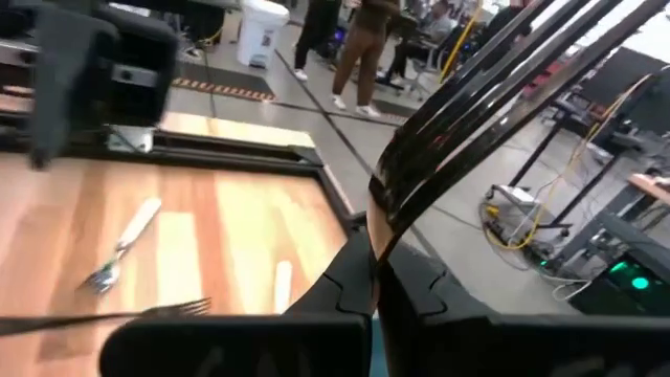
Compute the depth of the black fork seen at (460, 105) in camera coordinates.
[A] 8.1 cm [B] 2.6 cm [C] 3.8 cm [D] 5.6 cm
A
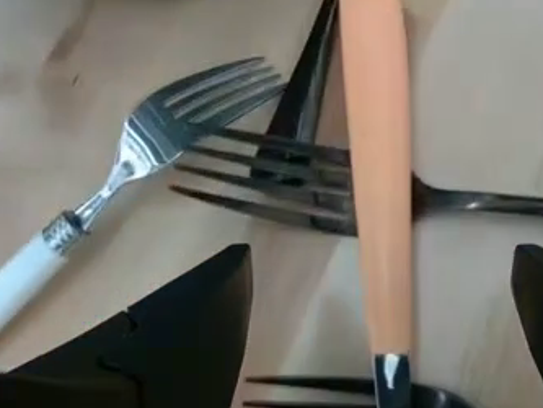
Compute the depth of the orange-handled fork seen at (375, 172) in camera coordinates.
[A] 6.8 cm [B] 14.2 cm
B
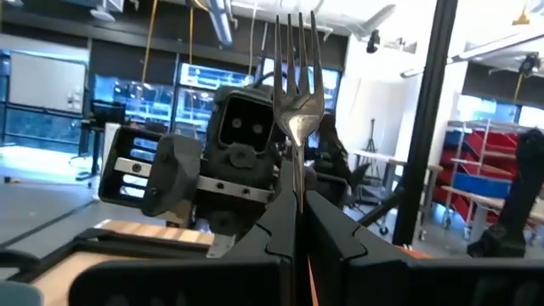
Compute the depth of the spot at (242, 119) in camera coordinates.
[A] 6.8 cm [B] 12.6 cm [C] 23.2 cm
C
